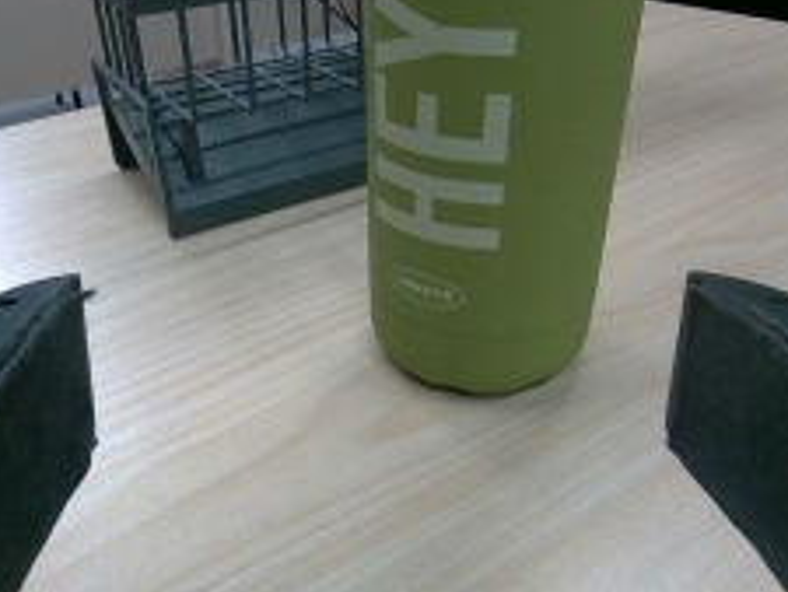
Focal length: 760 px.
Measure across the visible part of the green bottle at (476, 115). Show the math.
Physical span ≈ 6.4 cm
Endpoints: (369, 115), (621, 115)
Apparent span = 621 − 369 = 252 px
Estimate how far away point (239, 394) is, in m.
0.240
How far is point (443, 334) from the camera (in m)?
0.220
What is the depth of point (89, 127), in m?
0.470
